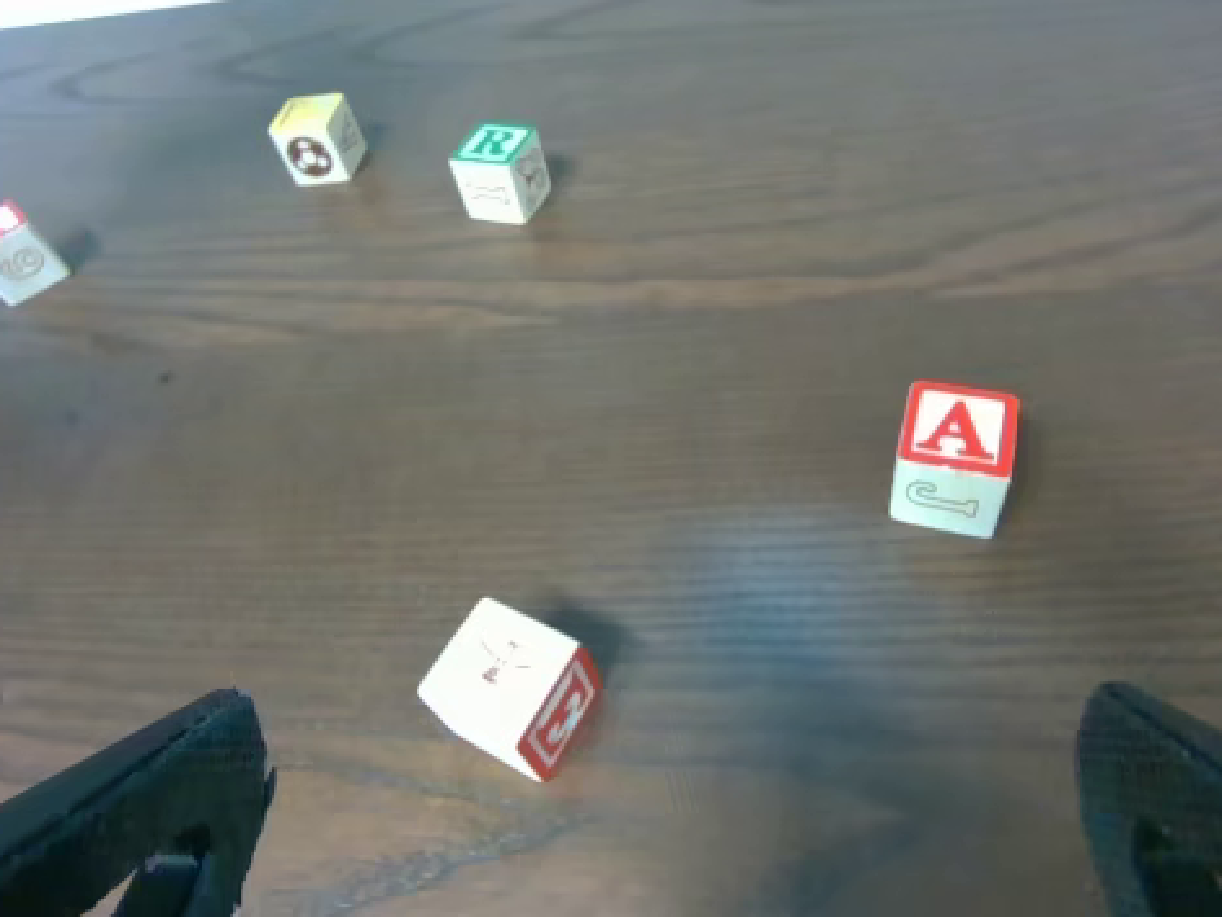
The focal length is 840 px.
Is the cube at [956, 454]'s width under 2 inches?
yep
